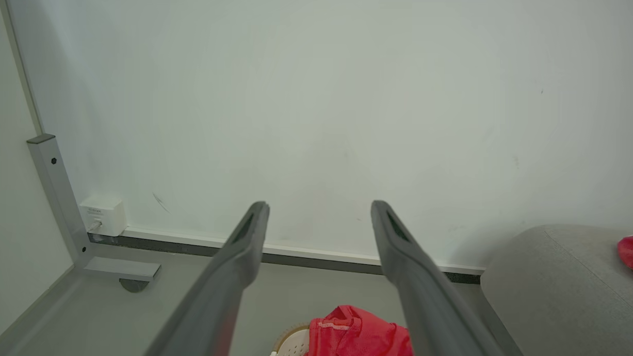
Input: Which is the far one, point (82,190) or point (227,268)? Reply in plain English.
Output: As for point (82,190) and point (227,268), the farther away is point (82,190).
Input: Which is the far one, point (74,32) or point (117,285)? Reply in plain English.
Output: As for point (74,32) and point (117,285), the farther away is point (117,285).
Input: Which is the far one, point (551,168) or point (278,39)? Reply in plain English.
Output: As for point (551,168) and point (278,39), the farther away is point (551,168).
